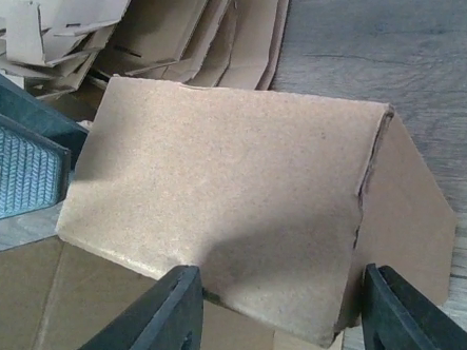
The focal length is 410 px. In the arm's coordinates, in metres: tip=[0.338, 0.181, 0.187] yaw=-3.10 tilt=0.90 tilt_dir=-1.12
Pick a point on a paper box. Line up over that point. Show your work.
Paper box: at (275, 191)
Where the gripper would land: (282, 289)
Gap right in the image: about 0.004 m
Gap up in the image: about 0.021 m
Image right, in the arm's axes = (cos(yaw), sin(yaw)) = (cos(-3.10), sin(-3.10)) = (-0.999, -0.042)
Image up, in the arm's axes = (-sin(yaw), cos(yaw)) = (0.042, -0.999)
Move = gap right * image right + gap up * image up = 0.004 * (-0.999, -0.042) + 0.021 * (0.042, -0.999) = (-0.003, -0.021) m
Target = tip + move = (0.338, 0.181) + (-0.003, -0.021) = (0.335, 0.160) m
Distance to move = sqrt((-0.003)^2 + (-0.021)^2) = 0.021 m
Lined up already (within 0.02 m)? 0.021 >= 0.02, so no
